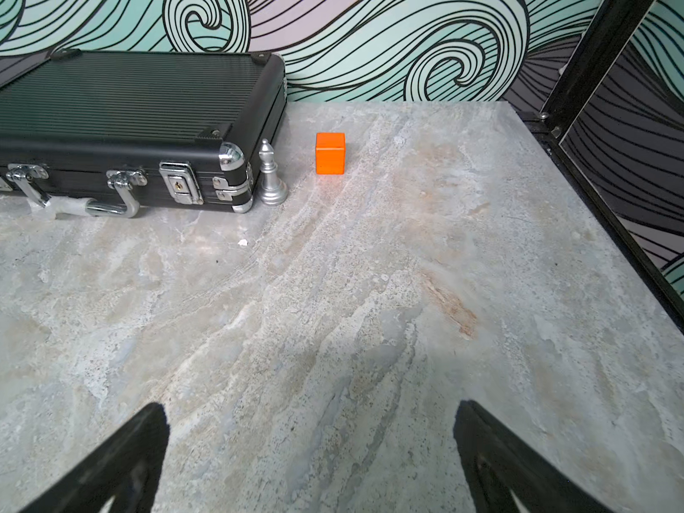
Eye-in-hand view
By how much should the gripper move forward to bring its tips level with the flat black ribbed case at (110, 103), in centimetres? roughly 25.0 centimetres
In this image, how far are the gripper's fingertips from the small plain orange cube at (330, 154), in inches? roughly 9.6 inches
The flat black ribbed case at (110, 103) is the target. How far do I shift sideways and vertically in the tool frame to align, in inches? left: 7.7 inches, up: 3.3 inches
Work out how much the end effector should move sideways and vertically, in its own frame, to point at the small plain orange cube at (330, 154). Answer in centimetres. right: 2.2 centimetres, up: 4.1 centimetres
